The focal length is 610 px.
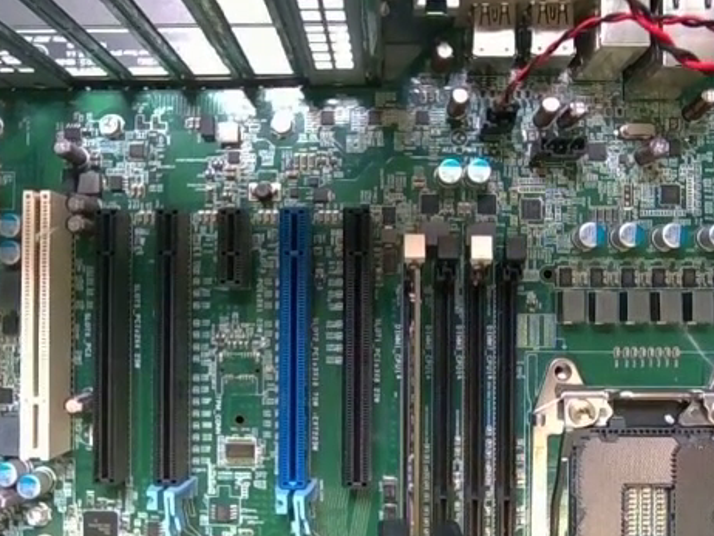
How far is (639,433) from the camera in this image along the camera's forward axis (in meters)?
0.193

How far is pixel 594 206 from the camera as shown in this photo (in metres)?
0.202

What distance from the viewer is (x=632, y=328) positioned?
198 mm

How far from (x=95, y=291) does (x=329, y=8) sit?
0.116 m

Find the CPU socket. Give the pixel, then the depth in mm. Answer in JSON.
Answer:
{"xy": [645, 501], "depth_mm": 192}

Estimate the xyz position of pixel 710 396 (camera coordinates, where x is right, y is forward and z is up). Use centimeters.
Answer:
(11.5, 19.1, -4.2)

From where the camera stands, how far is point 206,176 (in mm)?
209

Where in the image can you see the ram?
[414,391]

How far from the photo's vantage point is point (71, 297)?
20.5cm

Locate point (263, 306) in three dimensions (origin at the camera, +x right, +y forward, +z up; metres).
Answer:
(-0.031, 0.205, -0.013)

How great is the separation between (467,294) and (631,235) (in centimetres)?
5.5

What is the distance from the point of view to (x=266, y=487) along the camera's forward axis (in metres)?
0.200

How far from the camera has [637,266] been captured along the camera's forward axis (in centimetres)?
19.9

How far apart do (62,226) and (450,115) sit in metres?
0.132

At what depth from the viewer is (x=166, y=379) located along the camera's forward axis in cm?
20.0
